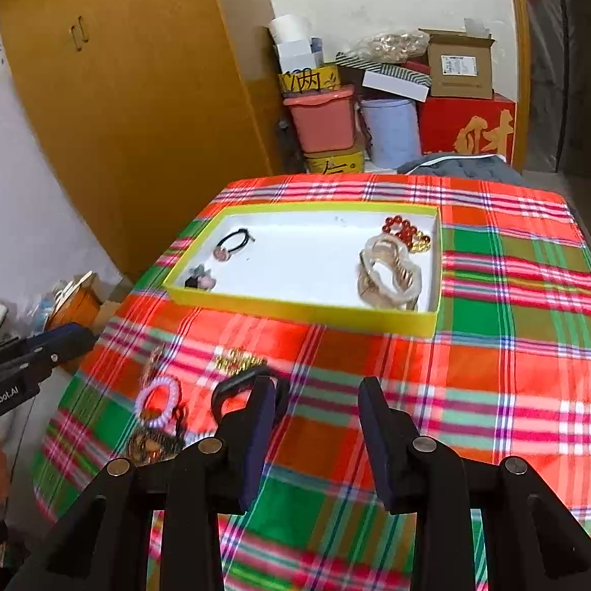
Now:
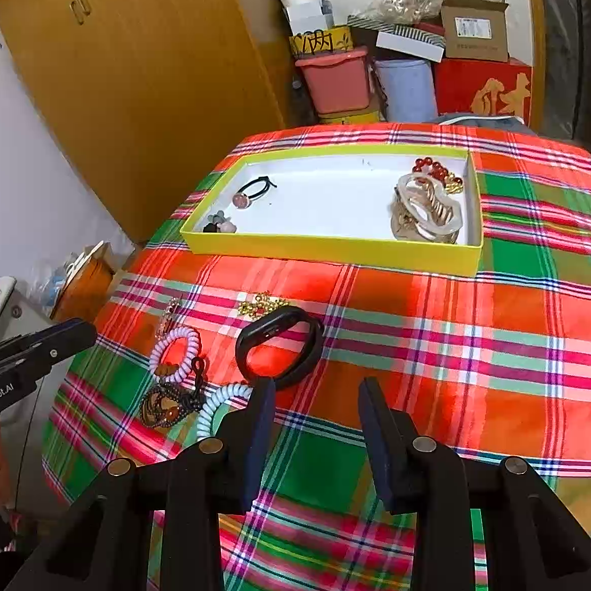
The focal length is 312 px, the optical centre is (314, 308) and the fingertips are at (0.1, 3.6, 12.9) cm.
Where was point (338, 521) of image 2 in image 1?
[298, 554]
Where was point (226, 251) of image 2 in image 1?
[206, 305]
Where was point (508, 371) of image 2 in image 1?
[458, 427]
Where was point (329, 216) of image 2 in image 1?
[301, 275]
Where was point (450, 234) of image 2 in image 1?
[409, 300]
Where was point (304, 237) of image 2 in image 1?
[275, 300]
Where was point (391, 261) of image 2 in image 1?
[354, 324]
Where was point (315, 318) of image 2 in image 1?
[282, 377]
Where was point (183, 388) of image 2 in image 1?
[165, 433]
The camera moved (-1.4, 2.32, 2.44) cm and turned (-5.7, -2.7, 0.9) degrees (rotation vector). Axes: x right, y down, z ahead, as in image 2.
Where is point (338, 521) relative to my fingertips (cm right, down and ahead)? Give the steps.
Same point in image 1: (298, 554)
Lens distortion: too large to triangulate
Depth by eye ≈ 14.8 cm
Right of the camera ≈ 1.4 cm
Down from the camera ≈ 12.2 cm
From the fingertips = (right, down, depth) - fingertips = (1.4, 12.2, 14.8) - (0.1, 3.6, 12.9) = (1.3, 8.6, 1.9) cm
Would closing now pinch that exact spot? no
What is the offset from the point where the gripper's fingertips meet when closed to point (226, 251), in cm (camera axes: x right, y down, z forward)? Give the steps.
Same point in image 1: (206, 305)
Lens distortion: too large to triangulate
Depth by eye ≈ 29.3 cm
Right of the camera ≈ -8.6 cm
Down from the camera ≈ -5.6 cm
From the fingertips = (right, down, depth) - fingertips = (-8.6, -5.6, 29.3) - (0.1, 3.6, 12.9) = (-8.7, -9.2, 16.4) cm
Would closing now pinch that exact spot? no
